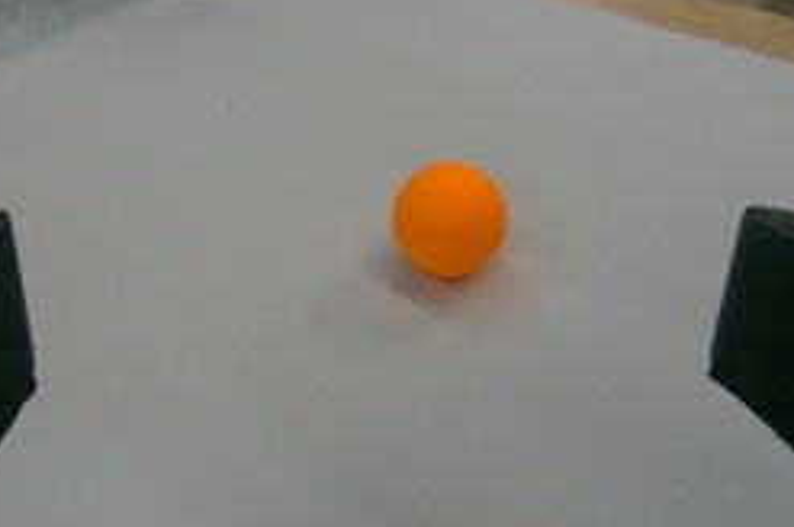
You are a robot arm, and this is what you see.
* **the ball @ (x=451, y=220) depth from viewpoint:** 0.231 meters
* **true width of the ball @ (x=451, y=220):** 0.038 meters
